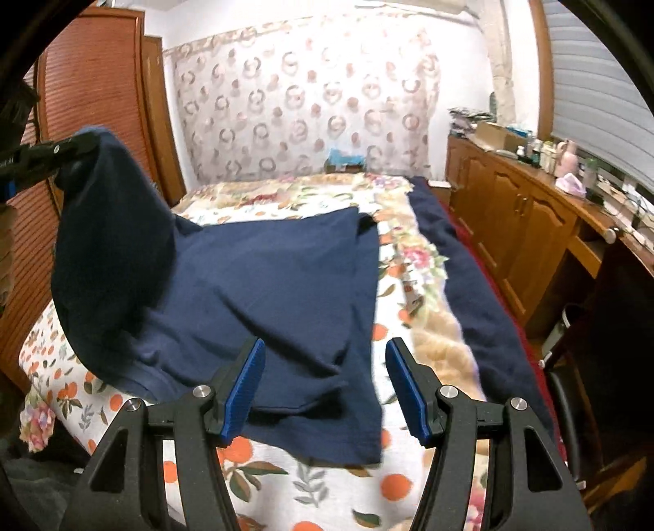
Prompt: Give me the range from the camera to the orange-print bedspread at column 286, row 482. Give it in cm.
Response: Close to 13.0cm.

Prompt: camera to pixel column 339, row 469 distance pls
Give it in cm.
Response: 13.6cm from the camera.

Prompt: Tell me the distance from the camera to pixel column 203, row 233. Give it in cm.
Response: About 38.6cm from the camera.

Prompt: Please determine how far apart pixel column 336, row 286 and pixel column 339, row 469 are. Give it in cm.
Response: Around 17.0cm.

Prompt: I need the actual distance from pixel column 243, row 364 to the orange-print bedspread at column 286, row 482, not the on-screen one. Give it in cm.
Response: Somewhere around 11.4cm.

